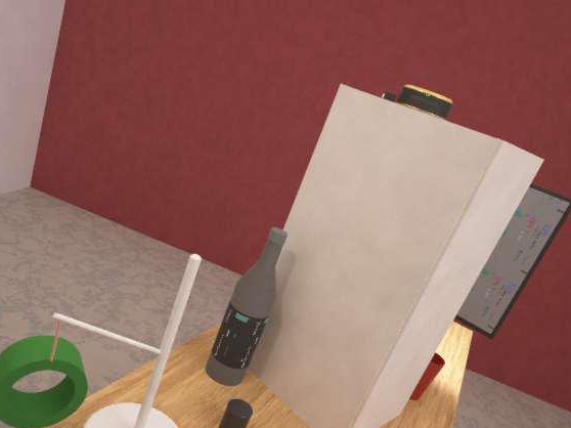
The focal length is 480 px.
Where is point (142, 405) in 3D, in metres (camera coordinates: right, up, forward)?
(-0.194, -0.261, 0.630)

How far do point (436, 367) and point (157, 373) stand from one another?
0.653 m

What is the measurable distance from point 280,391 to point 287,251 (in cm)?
26.3

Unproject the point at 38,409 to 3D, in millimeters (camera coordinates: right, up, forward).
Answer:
(-310, -244, 571)

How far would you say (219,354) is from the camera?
0.853m

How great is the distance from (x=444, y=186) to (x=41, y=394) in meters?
0.619

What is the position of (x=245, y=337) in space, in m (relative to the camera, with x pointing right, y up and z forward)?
(-0.071, -0.217, 0.836)

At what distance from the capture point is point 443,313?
34.00 inches

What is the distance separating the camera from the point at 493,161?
68.0 cm

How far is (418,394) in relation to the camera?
41.76 inches

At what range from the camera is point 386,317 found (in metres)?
0.762

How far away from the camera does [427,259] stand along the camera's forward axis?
72.6 cm

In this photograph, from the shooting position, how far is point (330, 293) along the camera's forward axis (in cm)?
82.7

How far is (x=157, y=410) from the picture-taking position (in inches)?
28.27

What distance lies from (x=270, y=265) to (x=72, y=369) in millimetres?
369

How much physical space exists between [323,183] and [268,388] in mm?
400

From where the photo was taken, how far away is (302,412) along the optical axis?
855 mm

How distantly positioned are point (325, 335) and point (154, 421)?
1.034 feet
